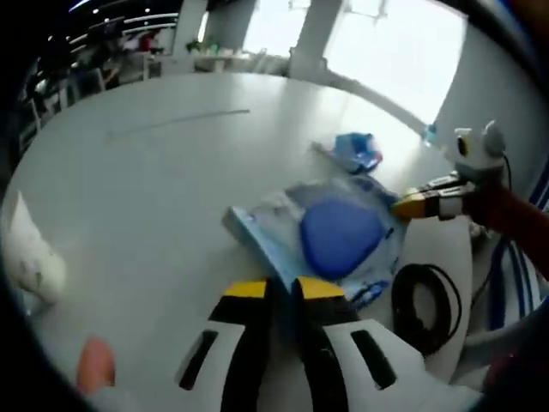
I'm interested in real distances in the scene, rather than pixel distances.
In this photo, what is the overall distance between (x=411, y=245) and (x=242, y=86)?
0.662 m

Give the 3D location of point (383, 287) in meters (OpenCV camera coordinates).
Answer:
(0.092, 0.078, 0.134)

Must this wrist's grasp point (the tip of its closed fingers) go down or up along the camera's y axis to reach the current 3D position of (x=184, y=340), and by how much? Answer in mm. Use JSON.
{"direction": "down", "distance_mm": 39}

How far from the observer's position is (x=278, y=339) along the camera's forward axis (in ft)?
0.315

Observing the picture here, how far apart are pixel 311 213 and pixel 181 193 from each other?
0.421 ft

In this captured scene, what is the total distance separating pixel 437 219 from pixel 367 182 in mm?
211

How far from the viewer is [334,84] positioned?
6.842 ft

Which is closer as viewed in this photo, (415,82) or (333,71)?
(415,82)

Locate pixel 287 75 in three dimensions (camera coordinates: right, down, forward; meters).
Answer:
(0.041, -0.894, 1.070)

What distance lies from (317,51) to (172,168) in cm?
291.0

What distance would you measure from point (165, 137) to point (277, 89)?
53.3 cm

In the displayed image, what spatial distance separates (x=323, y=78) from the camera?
1289 millimetres

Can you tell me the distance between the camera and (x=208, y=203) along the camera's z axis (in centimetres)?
16.2

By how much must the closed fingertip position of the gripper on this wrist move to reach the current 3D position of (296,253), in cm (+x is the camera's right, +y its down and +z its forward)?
(1.4, -1.0, 1.4)

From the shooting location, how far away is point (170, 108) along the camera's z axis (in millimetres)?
299

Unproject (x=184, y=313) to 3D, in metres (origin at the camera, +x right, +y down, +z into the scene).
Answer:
(-0.065, 0.075, 0.092)

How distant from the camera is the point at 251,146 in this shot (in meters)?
0.252

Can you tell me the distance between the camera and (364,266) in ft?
0.486

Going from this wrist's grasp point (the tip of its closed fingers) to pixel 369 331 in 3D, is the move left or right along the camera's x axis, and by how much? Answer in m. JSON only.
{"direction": "right", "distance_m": 0.038}

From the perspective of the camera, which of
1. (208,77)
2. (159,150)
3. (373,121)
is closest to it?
(159,150)

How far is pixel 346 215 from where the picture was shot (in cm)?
17.5

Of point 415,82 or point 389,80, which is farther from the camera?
point 389,80

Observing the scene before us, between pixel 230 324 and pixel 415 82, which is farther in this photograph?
pixel 415 82

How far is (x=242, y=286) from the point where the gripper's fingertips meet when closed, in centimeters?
3.5

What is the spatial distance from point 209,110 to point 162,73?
2.659 metres

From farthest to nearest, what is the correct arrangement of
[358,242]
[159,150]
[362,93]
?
[362,93] > [159,150] > [358,242]

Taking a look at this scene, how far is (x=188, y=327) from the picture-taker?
0.086m
